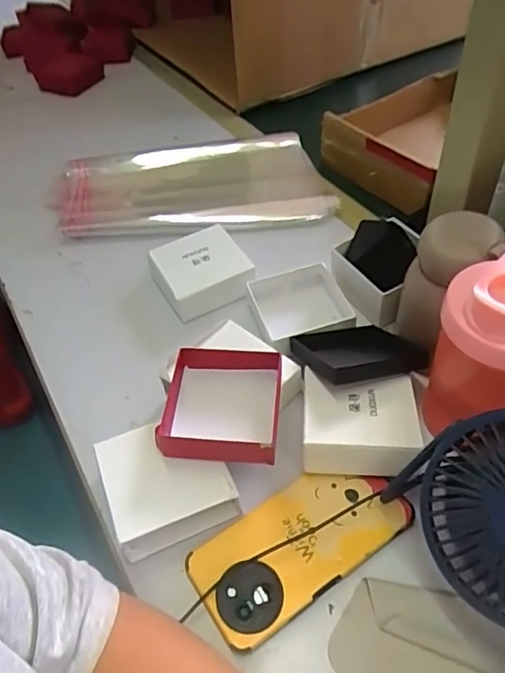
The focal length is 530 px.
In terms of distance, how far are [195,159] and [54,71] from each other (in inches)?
18.80

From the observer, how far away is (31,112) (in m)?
0.975

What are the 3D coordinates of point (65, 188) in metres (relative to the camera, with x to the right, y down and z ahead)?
(-0.270, -0.214, 0.760)

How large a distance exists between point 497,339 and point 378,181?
419 mm

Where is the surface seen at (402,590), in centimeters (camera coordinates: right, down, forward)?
(10.7, 18.1, 37.5)

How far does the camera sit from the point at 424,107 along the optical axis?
0.852 meters

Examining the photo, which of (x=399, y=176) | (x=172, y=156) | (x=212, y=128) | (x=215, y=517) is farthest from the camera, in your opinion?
(x=212, y=128)

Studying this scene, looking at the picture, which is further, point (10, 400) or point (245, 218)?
point (10, 400)

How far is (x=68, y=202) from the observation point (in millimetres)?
737

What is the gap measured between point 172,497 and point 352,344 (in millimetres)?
227

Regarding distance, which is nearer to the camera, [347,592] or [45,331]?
[347,592]

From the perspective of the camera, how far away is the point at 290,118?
92.7cm

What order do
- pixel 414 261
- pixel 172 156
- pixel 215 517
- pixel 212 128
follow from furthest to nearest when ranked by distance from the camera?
pixel 212 128 > pixel 172 156 > pixel 414 261 > pixel 215 517

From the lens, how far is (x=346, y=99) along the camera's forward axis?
3.119ft

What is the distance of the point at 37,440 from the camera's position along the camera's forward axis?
4.824ft

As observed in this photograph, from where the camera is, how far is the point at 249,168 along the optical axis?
2.419 feet

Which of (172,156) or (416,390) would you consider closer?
(416,390)

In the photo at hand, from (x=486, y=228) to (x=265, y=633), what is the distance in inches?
13.40

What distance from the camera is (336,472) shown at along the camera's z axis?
42.0 centimetres

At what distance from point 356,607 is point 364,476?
0.312 ft

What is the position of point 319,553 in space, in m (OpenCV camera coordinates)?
(0.050, 0.159, 0.387)

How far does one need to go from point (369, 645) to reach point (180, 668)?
13.3 cm

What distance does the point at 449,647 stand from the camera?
35.0 centimetres
